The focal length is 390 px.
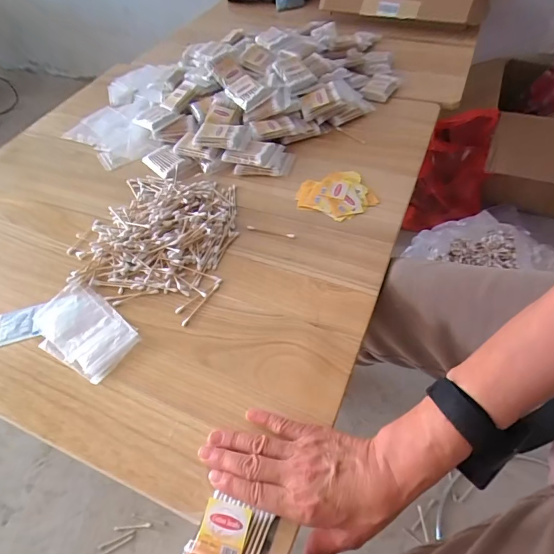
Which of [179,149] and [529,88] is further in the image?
[529,88]

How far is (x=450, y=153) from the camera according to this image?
1118mm

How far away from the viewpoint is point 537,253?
94.8cm

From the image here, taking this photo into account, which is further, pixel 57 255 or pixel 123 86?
pixel 123 86

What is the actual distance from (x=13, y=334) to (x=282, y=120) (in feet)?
1.702

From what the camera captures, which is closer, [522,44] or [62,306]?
[62,306]

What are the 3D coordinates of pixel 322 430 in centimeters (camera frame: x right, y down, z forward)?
(4.3, 14.4, 36.5)

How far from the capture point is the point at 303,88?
2.287 ft

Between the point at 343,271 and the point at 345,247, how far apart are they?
0.045 metres

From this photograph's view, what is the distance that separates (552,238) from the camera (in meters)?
1.140

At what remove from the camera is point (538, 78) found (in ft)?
3.784

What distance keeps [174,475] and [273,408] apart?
0.365 feet

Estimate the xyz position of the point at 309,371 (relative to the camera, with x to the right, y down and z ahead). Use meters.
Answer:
(0.036, 0.103, 0.424)

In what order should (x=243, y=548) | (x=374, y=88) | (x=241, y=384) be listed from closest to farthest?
(x=243, y=548)
(x=241, y=384)
(x=374, y=88)

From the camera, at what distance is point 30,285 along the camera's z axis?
53.3 centimetres

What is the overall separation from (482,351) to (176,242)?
15.08 inches

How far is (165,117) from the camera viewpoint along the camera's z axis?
693mm

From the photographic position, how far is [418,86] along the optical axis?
77.8 centimetres

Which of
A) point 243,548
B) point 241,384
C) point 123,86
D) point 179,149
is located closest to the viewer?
point 243,548

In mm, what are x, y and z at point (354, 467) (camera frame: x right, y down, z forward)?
(65, 160, 326)

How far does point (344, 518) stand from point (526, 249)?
89.2 cm

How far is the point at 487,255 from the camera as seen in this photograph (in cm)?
98.8

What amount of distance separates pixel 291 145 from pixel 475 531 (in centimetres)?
57.9
